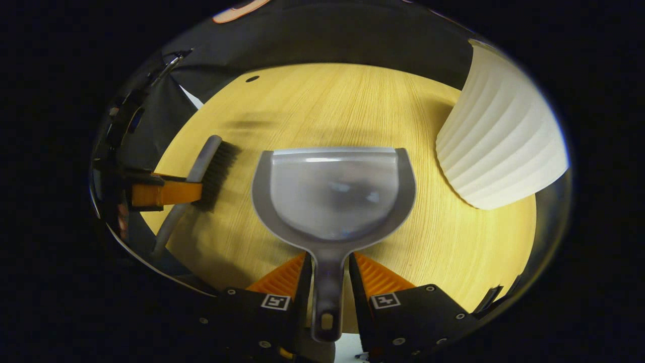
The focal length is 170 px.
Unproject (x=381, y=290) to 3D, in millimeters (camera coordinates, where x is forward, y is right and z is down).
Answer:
(76, 36, 74)

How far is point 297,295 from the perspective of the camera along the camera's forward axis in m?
0.076

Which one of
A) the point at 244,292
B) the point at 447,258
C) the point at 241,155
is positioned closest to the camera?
the point at 244,292

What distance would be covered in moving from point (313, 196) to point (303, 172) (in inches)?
1.47

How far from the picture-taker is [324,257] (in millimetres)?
124

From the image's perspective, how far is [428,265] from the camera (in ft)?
0.476

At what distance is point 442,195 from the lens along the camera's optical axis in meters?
0.180

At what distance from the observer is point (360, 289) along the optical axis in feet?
0.264

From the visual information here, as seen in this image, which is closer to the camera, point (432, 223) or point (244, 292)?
point (244, 292)

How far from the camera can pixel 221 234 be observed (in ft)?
0.627

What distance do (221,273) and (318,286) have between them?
162 millimetres

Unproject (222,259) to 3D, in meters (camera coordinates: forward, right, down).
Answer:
(0.175, -0.144, 0.121)

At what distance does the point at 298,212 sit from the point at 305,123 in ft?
0.570

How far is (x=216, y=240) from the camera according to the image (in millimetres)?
188

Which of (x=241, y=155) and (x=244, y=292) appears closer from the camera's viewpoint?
(x=244, y=292)

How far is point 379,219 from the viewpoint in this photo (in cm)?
17.2

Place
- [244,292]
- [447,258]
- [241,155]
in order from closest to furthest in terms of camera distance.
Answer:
[244,292] → [447,258] → [241,155]

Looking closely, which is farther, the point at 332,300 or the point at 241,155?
the point at 241,155

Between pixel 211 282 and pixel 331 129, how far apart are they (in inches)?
13.43

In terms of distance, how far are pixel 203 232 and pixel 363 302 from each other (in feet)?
0.818

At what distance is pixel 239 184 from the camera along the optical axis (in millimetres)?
222

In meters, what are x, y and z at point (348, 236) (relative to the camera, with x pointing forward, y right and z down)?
(0.167, 0.028, 0.063)

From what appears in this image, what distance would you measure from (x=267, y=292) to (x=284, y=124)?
0.916 ft
